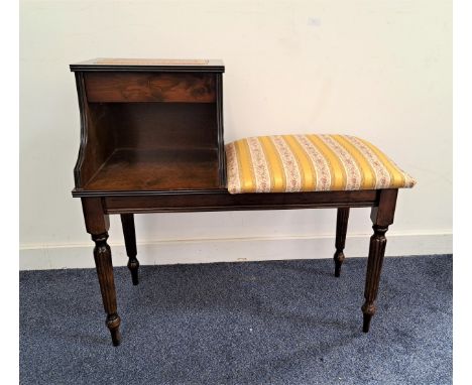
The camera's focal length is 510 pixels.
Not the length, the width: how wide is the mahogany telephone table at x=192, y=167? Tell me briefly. Just about 0.82 m.
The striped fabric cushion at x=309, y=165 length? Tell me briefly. Looks like 0.48 m.
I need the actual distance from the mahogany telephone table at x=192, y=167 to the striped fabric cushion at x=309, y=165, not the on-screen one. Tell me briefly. Around 0.32 m, point to point.
